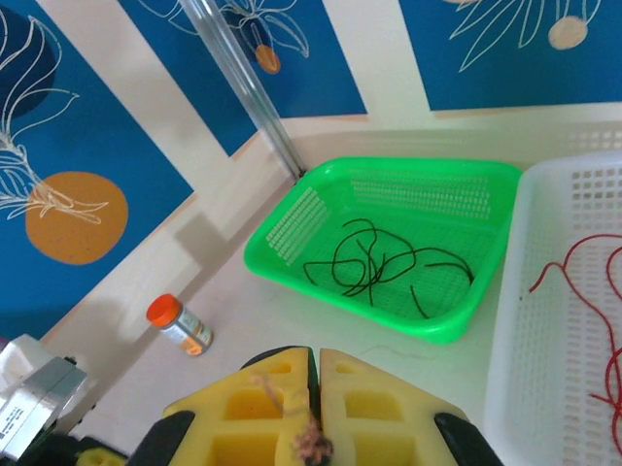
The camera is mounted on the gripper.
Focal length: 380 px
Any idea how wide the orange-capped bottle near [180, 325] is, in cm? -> 4.9 centimetres.
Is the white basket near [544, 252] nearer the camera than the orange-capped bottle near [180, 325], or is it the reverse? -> The white basket.
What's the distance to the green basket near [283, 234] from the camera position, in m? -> 0.653 metres.
